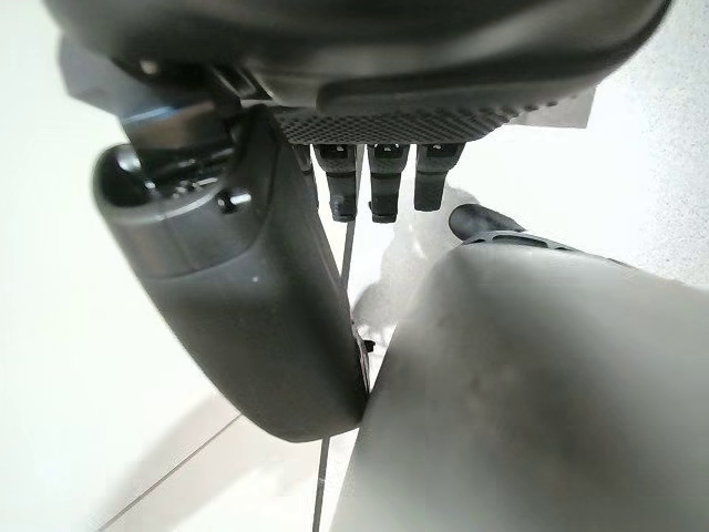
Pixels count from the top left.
Prompt: Length of the straight line joining the spot at pixel 663,88 and the spot at pixel 632,244, in meters?
Response: ~0.240 m

Prompt: Length of the straight line joining the spot at pixel 299,259 and the spot at pixel 571,276, in meters?
Response: ~0.083 m

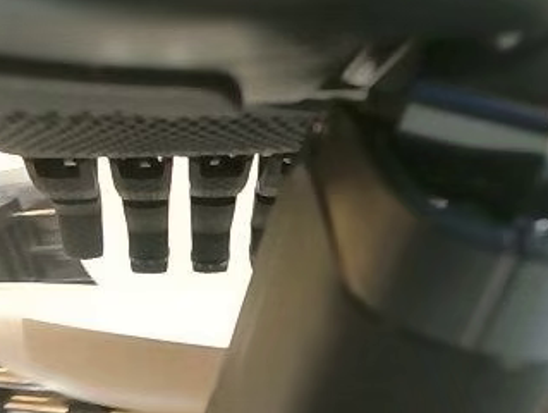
Prompt: Length of the straight line joining the spot at pixel 138,162 and the spot at pixel 423,293, in meters?
Response: ~0.097 m

Prompt: Length of the straight line joining the spot at pixel 207,98 and the spot at pixel 62,98, in meters?
Response: ~0.018 m

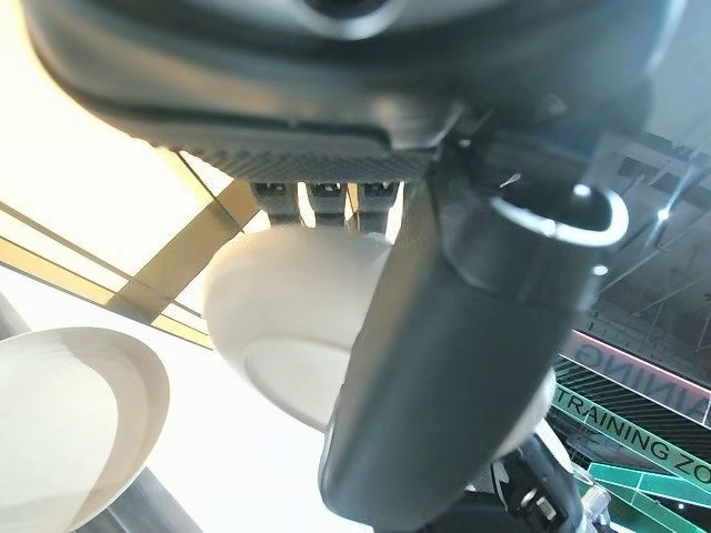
Prompt: Length of the straight line joining the spot at pixel 613,77 and the spot at pixel 311,297, in meters?
Response: ~0.108 m

Prompt: Length of the straight line joining the spot at pixel 372,396 and the spot at pixel 471,281, in meters?
Response: ~0.031 m

